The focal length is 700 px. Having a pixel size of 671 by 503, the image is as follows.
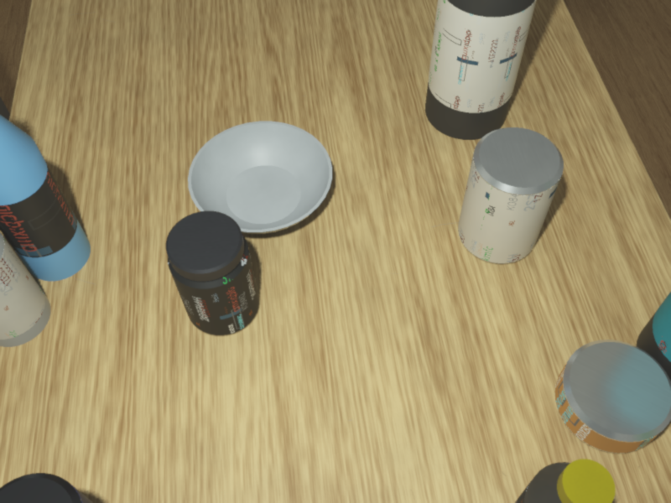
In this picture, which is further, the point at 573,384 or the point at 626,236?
the point at 626,236

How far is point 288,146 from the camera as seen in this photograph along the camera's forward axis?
71.3 centimetres

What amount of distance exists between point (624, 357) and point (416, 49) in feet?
1.427

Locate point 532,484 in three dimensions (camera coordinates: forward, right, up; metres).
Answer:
(0.445, 0.125, -0.148)

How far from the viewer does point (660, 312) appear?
0.555 metres

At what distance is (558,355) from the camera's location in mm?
598

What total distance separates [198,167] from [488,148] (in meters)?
0.280

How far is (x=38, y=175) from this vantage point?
55.7 cm

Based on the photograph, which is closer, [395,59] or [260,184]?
[260,184]

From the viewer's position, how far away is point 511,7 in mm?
603

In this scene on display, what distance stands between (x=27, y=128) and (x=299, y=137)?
0.302 m

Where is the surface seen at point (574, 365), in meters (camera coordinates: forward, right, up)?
(0.555, 0.190, -0.090)

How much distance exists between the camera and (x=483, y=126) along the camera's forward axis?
722 mm

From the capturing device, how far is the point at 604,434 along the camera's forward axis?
0.527 m

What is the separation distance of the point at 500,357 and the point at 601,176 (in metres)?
0.236

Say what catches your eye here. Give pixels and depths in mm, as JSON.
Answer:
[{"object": "bowl", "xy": [261, 175], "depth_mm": 710}, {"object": "jar", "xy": [213, 272], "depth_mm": 530}, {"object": "can", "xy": [508, 194], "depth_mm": 564}]

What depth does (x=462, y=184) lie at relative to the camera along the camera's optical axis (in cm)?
70.4
